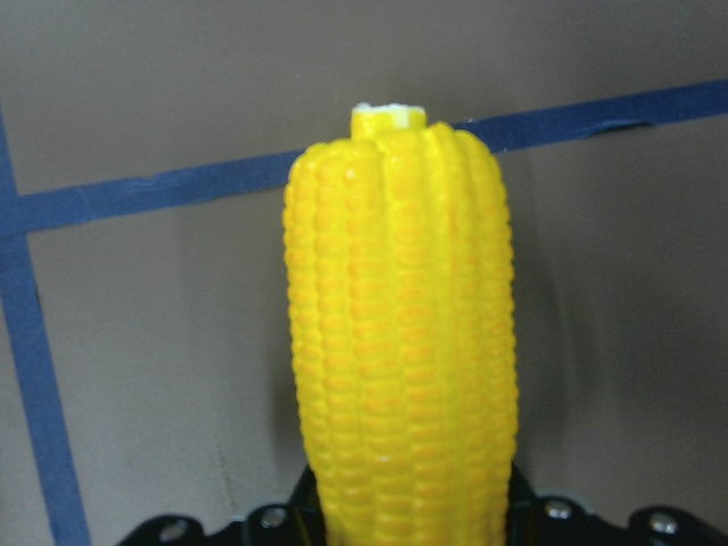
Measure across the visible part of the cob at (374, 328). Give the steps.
Real size ≈ 4.8 cm
Endpoints: (290, 331), (513, 324)
Apparent size = √((513 − 290)² + (331 − 324)²) = 223 px
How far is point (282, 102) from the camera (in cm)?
14.3
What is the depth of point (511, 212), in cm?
14.8
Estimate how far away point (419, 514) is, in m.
0.106
